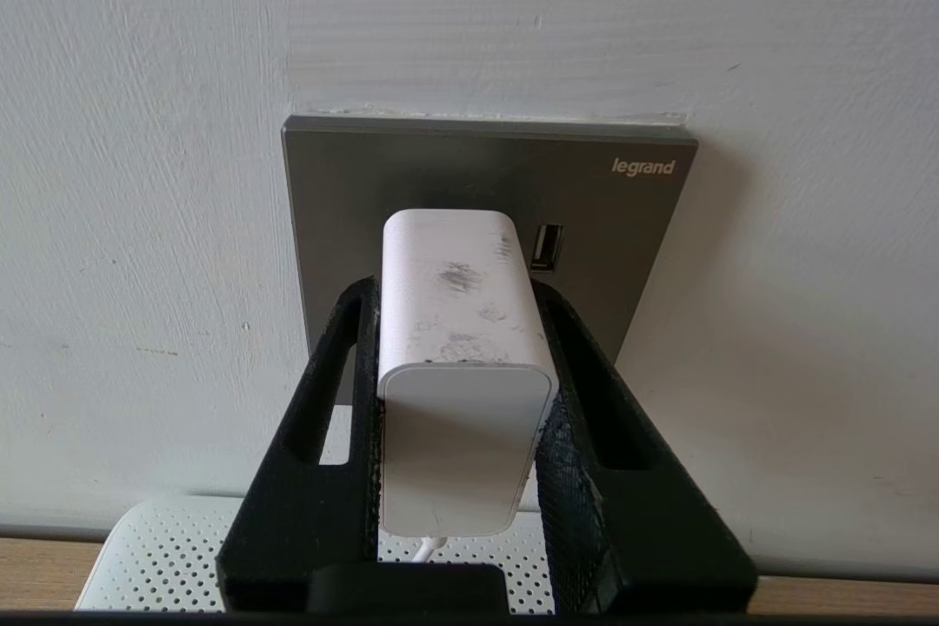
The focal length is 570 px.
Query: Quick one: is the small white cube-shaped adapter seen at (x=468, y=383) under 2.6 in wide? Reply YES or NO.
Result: YES.
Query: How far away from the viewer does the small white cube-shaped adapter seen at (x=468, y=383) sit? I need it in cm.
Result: About 9.2 cm.
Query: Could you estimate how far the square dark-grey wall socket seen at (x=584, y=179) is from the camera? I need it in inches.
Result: About 4.6 in.
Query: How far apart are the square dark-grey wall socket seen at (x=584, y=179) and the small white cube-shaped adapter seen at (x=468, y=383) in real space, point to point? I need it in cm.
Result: About 5.4 cm.
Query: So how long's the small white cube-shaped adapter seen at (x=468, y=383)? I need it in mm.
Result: About 69 mm.
